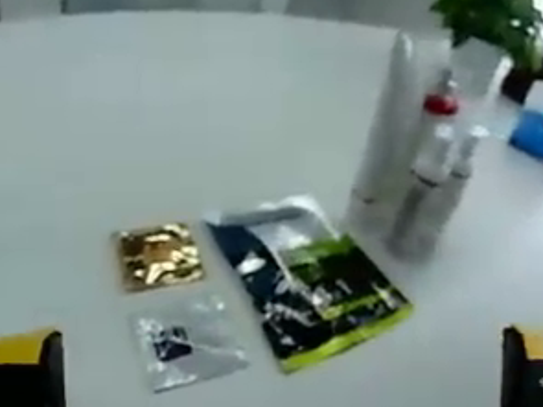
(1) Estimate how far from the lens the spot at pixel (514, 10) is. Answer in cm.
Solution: 77.0 centimeters
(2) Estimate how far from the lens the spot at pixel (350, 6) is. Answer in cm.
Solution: 284.2 centimeters
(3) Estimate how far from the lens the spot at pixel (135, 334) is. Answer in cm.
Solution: 23.5 centimeters
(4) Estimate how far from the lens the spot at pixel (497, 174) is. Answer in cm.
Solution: 50.8 centimeters
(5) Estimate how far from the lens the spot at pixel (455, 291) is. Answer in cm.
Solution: 31.0 centimeters
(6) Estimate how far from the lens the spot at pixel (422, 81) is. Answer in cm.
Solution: 28.8 centimeters
